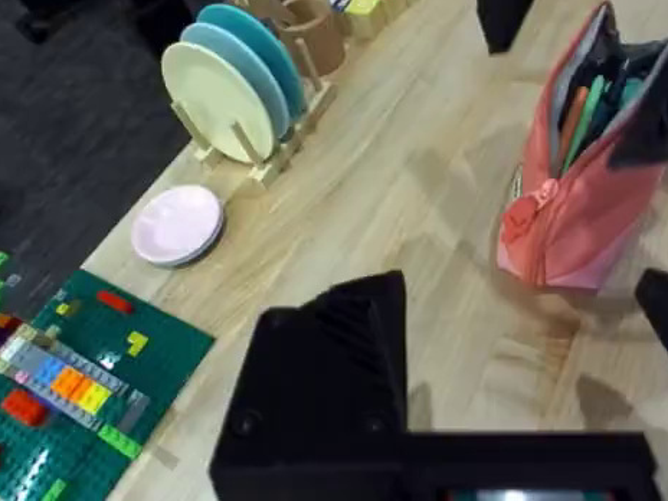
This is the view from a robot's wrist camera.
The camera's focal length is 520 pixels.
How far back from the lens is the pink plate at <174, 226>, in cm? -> 45.8cm
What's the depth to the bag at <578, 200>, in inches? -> 12.7in
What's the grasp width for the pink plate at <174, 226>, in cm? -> 8.0cm
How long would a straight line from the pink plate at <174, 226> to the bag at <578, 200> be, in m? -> 0.336m
